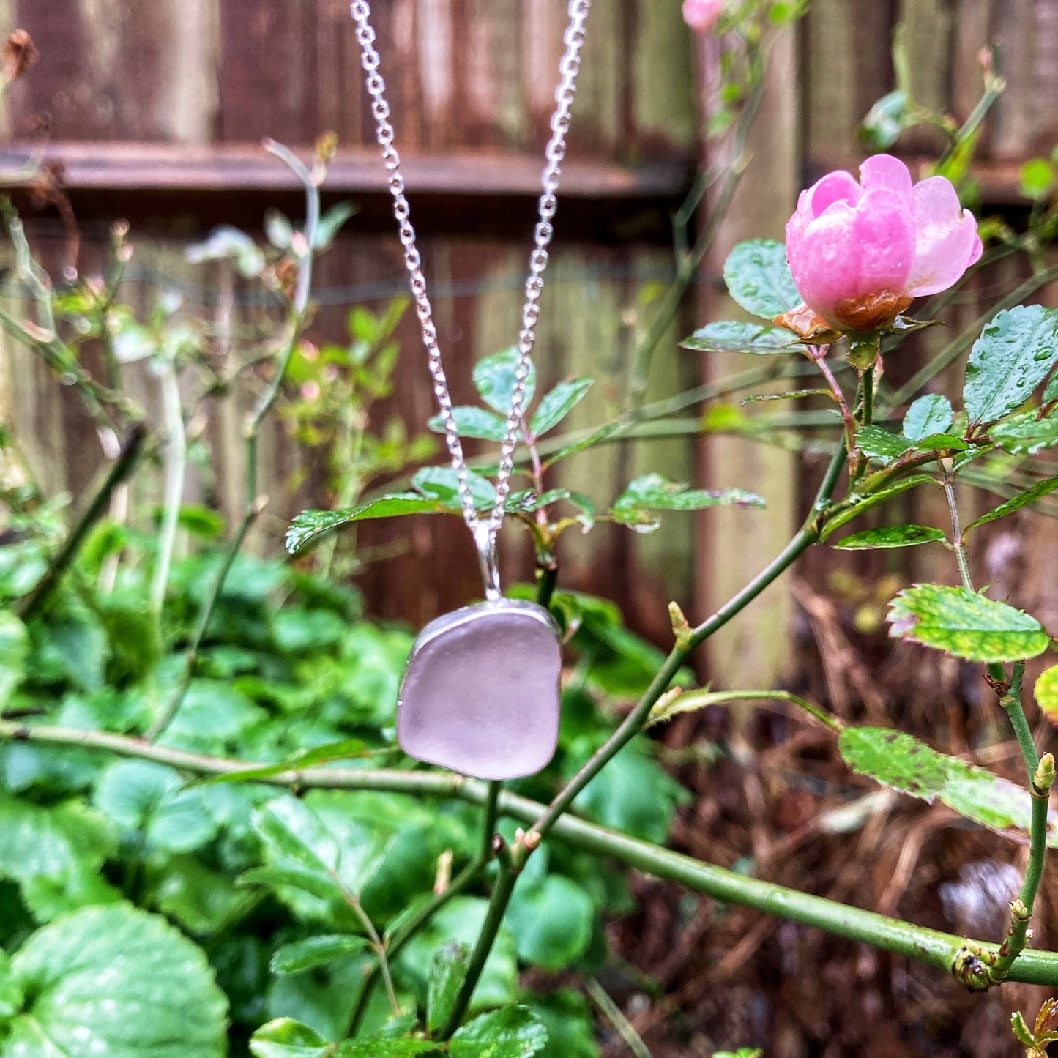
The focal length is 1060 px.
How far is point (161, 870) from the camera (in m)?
0.24
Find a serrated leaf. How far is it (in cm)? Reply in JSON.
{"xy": [294, 762], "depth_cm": 16.0}
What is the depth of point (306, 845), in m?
0.18
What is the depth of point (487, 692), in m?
0.14
